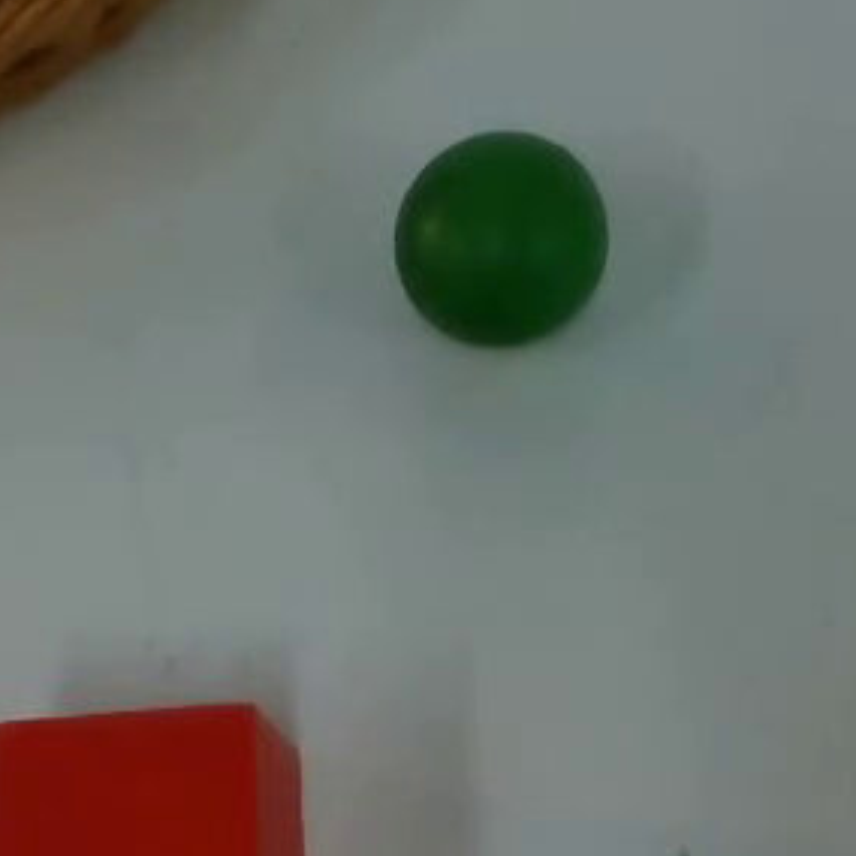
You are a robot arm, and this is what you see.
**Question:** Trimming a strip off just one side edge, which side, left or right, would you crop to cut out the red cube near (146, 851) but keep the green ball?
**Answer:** left

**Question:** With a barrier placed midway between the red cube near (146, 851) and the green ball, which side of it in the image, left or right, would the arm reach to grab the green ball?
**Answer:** right

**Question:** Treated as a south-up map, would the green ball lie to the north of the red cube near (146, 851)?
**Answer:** no

